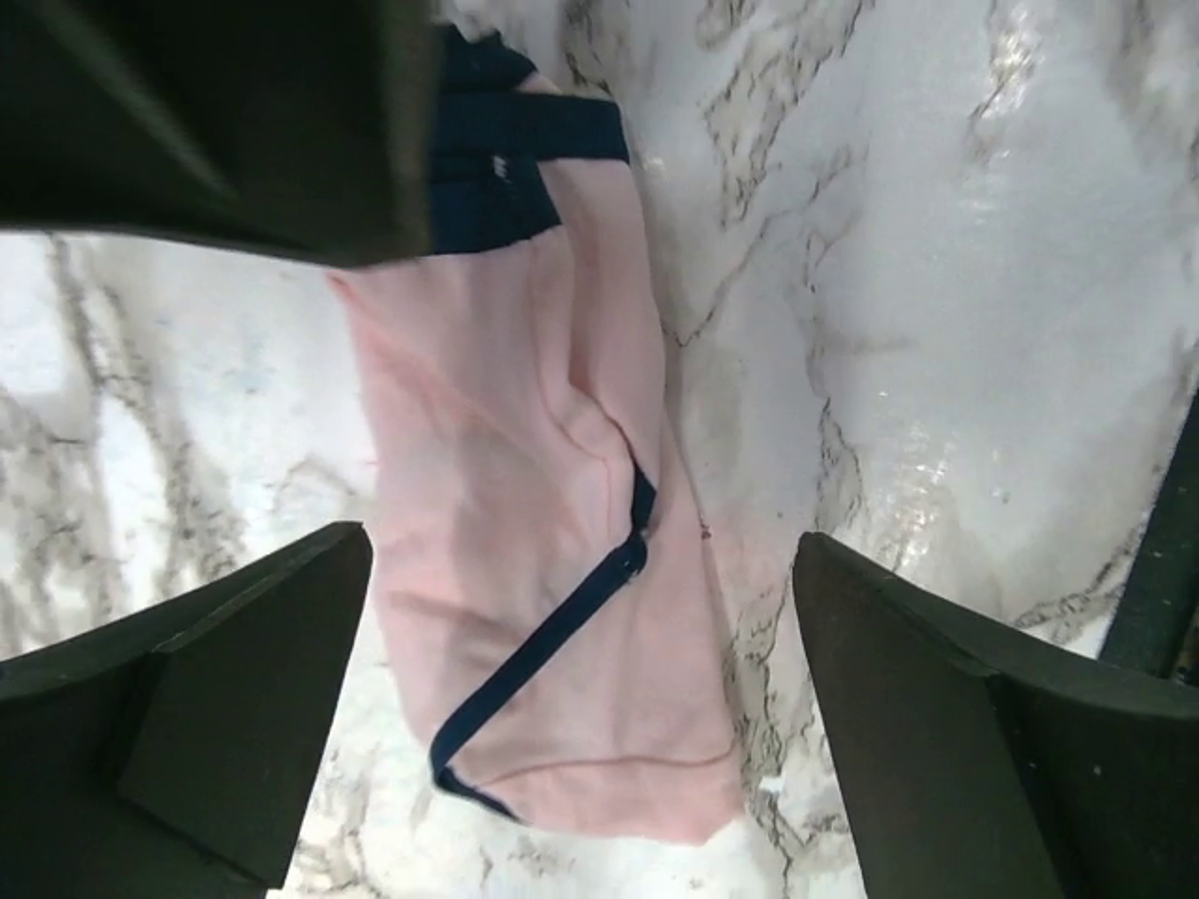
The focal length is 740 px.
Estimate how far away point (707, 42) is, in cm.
17.3
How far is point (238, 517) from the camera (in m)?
0.23
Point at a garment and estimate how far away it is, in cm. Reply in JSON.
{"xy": [547, 607], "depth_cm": 20.1}
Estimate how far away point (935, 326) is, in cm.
17.9
